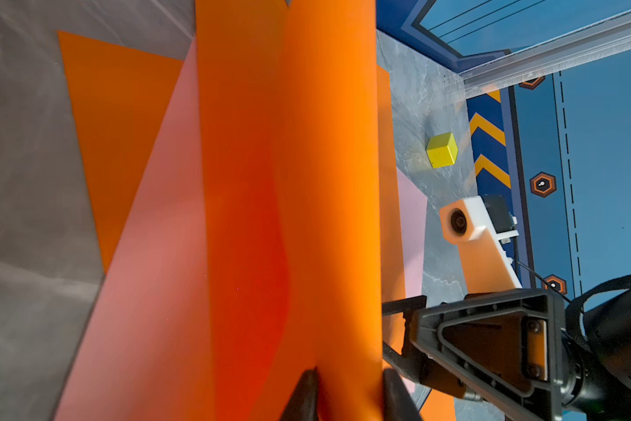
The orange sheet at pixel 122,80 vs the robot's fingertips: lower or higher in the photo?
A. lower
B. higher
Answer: B
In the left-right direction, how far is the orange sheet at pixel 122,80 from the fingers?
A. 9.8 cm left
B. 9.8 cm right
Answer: A
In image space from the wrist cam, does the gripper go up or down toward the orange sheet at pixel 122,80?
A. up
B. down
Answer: A
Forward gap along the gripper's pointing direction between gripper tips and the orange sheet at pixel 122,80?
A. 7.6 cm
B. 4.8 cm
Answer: A
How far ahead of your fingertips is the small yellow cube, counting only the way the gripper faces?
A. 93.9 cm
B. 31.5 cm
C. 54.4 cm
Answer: B
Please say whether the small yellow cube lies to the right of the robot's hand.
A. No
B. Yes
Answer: B
